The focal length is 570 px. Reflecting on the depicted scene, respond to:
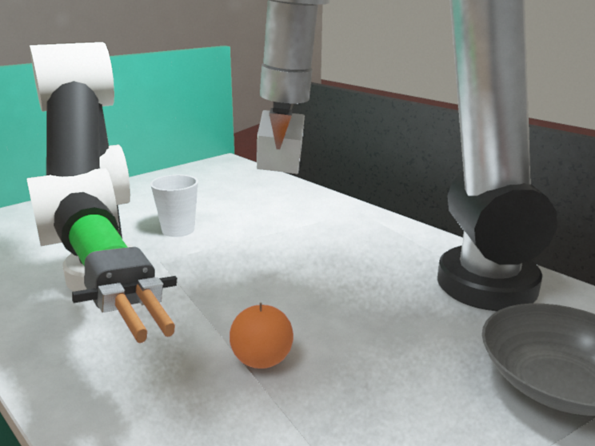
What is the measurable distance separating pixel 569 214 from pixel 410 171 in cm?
33.3

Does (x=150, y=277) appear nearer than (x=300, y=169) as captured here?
Yes

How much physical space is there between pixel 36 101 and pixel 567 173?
94.6cm

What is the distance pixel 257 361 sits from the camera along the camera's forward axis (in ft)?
1.979

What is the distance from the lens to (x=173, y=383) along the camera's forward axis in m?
0.608

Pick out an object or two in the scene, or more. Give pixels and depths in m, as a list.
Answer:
- block [288, 147]: 0.672 m
- cup [176, 204]: 0.911 m
- bowl [558, 356]: 0.646 m

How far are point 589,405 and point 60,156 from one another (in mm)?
611

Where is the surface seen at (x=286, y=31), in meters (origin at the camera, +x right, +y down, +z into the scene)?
(-0.012, -0.208, 0.615)

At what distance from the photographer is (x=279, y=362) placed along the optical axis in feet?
2.032

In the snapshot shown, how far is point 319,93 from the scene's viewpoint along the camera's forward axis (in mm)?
1321

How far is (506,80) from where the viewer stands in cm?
64.3

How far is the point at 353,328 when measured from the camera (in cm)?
70.2

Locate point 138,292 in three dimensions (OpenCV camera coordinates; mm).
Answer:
(-149, 65, 532)

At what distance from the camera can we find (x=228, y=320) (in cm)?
71.6

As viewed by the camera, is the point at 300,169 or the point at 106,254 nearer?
the point at 106,254

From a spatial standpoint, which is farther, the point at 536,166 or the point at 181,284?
the point at 536,166

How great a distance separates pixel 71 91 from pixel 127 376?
1.135 ft

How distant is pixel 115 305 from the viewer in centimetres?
51.2
